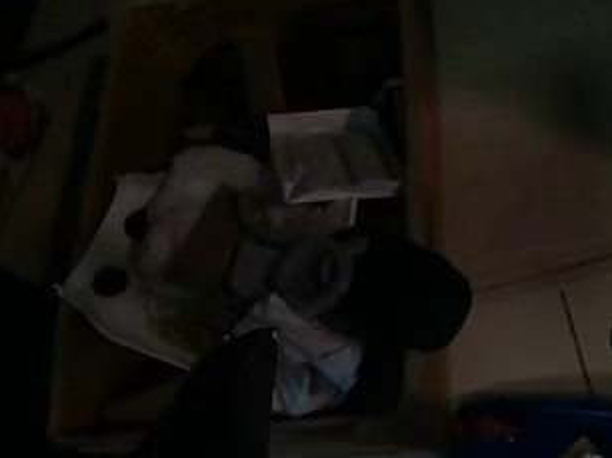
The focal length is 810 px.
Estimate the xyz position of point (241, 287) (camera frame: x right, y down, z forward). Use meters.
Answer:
(-0.048, 0.043, 0.612)

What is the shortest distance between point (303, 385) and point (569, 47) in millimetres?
454

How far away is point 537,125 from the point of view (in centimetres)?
78.6

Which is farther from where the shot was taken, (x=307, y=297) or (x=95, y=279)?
(x=95, y=279)

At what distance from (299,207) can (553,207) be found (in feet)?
0.825

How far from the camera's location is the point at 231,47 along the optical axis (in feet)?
2.715

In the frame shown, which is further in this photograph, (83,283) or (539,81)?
(539,81)

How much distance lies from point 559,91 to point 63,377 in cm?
52.2

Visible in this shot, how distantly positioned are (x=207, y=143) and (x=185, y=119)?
91mm

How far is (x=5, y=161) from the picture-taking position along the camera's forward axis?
94.9 centimetres

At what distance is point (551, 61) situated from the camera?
80.9cm

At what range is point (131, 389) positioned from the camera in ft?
2.369

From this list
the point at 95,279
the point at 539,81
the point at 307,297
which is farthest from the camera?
the point at 539,81

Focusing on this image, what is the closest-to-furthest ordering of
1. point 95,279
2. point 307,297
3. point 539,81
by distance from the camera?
point 307,297
point 95,279
point 539,81

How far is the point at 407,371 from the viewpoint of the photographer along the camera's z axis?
560 millimetres

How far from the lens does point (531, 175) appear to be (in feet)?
2.516

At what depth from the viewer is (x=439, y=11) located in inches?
34.80

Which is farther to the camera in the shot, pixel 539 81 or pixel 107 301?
pixel 539 81

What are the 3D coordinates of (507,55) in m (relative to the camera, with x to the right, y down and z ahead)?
(0.207, -0.180, 0.831)

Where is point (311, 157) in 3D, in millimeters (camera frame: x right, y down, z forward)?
(4, -61, 695)

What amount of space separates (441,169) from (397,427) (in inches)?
12.31

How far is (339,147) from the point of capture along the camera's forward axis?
72.1cm

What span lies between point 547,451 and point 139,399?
32.1cm
